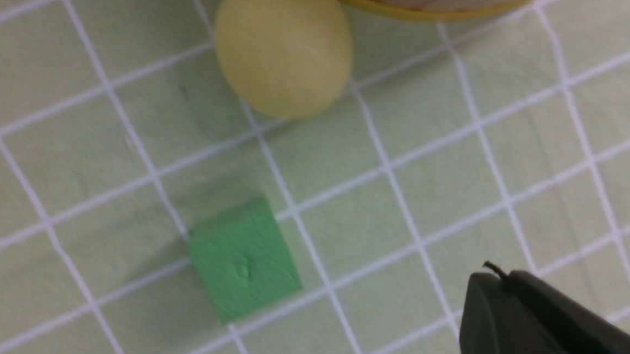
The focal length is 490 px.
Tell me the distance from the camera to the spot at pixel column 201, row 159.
Somewhere near 21.5 cm.
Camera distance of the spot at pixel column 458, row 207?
About 23.7 cm.
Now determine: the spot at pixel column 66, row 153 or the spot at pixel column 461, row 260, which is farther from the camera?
That's the spot at pixel column 461, row 260.
